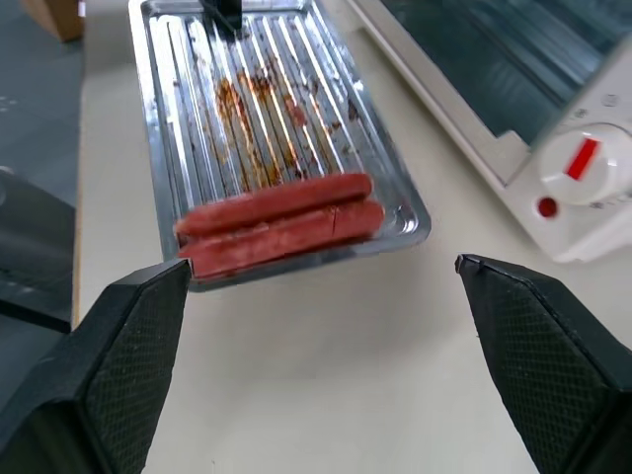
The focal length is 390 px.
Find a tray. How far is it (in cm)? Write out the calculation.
Pixel: (267, 106)
Endpoints: (150, 147), (376, 114)
Apparent size = √((376 − 150)² + (147 − 114)²) = 228 px
Physical size ≈ 15.9 cm
Distance = focal length × physical size / apparent size = 390 × 15.9 / 228 = 27.2 cm
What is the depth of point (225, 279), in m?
0.187
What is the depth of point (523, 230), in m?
0.261
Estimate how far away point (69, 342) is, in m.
0.062
